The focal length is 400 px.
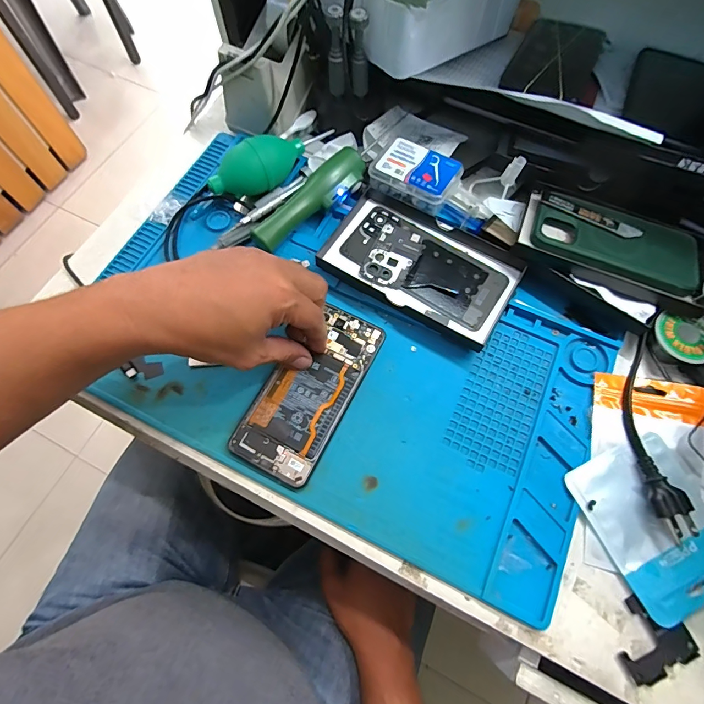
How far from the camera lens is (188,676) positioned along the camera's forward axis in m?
0.278

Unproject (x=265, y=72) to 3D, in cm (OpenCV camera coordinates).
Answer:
(-8.4, -27.2, 39.2)

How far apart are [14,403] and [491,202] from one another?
1.420 ft

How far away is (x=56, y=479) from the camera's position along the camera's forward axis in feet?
3.413

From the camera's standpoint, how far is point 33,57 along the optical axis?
4.256 feet

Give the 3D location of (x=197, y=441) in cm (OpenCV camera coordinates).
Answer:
(-13.2, 7.6, 34.5)

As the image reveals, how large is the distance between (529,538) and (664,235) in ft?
1.028

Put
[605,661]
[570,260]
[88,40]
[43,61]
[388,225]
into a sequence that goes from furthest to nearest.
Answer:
[88,40] → [43,61] → [388,225] → [570,260] → [605,661]

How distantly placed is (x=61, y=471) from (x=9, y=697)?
101.1 cm

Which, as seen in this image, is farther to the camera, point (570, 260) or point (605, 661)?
point (570, 260)

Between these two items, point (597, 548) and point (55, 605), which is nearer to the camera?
point (597, 548)

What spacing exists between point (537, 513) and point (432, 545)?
89 millimetres

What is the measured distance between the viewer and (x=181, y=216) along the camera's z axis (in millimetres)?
419

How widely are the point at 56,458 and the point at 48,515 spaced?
0.142 m

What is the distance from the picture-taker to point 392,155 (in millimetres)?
409

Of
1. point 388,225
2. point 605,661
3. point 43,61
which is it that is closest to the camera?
point 605,661

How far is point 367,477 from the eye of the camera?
333 mm

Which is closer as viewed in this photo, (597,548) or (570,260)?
(597,548)

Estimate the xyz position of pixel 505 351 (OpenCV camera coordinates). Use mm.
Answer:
(144, -1, 377)

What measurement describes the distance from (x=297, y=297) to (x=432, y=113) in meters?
0.349

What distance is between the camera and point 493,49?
443 mm

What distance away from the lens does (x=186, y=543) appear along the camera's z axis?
0.481 meters

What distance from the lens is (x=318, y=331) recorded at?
12.91 inches
